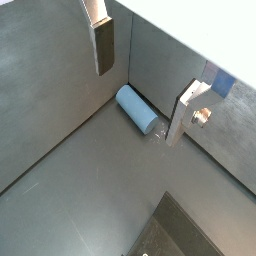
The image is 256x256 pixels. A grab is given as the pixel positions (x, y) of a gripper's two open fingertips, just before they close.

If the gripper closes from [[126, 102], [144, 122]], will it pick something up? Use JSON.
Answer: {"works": false, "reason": "too_narrow"}

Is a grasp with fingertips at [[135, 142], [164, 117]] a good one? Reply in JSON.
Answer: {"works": false, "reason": "off_balance"}

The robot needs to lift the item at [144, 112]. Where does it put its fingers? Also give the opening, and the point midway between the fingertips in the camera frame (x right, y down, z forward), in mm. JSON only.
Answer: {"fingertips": [[128, 134], [157, 109]], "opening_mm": 87, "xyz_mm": [42, -13, 354]}

